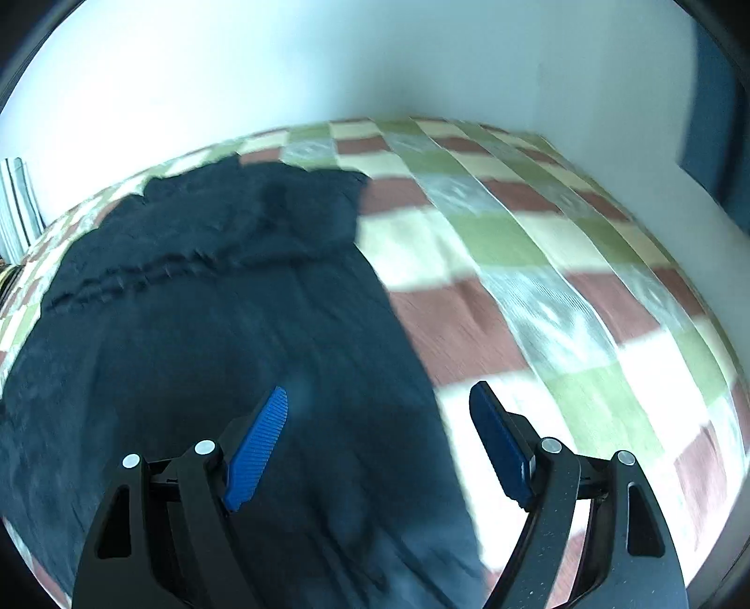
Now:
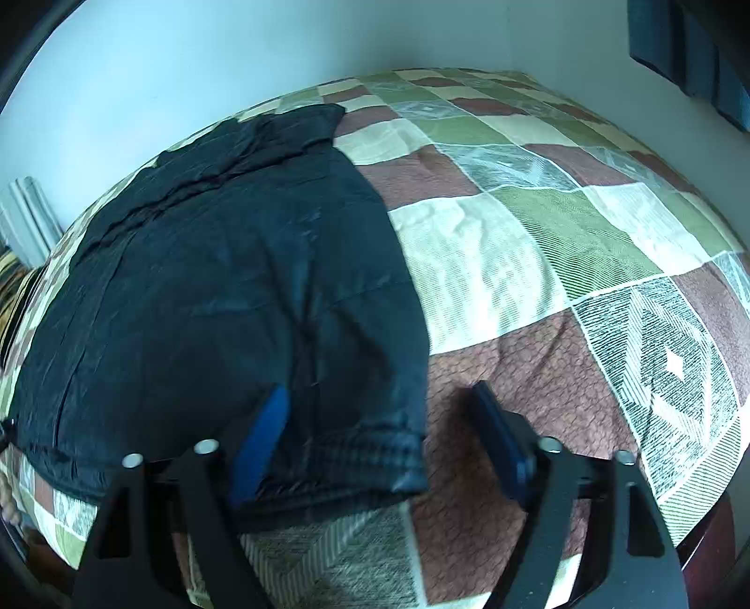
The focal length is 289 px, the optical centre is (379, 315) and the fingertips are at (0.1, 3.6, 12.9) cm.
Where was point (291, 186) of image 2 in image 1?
[308, 313]
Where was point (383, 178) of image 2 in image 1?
[424, 327]
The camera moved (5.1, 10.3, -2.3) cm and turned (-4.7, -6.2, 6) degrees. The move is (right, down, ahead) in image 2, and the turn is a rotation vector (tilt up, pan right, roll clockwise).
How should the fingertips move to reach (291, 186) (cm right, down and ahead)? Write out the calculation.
Match in image 1: (308, 313)
Lens distortion: too large to triangulate
Depth ≈ 21.3 cm
Right of the camera ≈ -7.2 cm
Down from the camera ≈ -10.6 cm
Offset = (right, down, depth) - fingertips = (-7.2, -10.6, 21.3) - (0.1, 3.6, 12.9) = (-7.3, -14.2, 8.4) cm
Between the fingers? no
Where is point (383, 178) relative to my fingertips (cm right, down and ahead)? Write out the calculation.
Match in image 1: (424, 327)
Lens distortion: too large to triangulate
Depth ≈ 22.6 cm
Right of the camera ≈ 0.4 cm
Down from the camera ≈ -11.6 cm
Offset = (right, down, depth) - fingertips = (0.4, -11.6, 22.6) - (0.1, 3.6, 12.9) = (0.3, -15.2, 9.7) cm
Between the fingers? no
